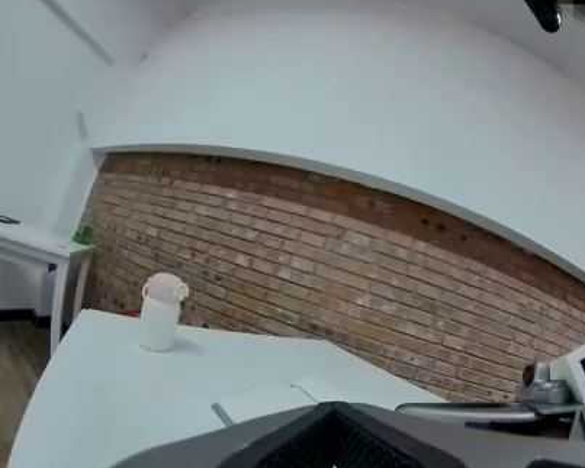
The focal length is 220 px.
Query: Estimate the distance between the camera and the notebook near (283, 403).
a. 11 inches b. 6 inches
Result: a.
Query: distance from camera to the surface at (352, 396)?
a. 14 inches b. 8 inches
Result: a.
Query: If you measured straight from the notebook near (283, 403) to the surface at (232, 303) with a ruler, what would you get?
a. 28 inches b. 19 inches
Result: a.
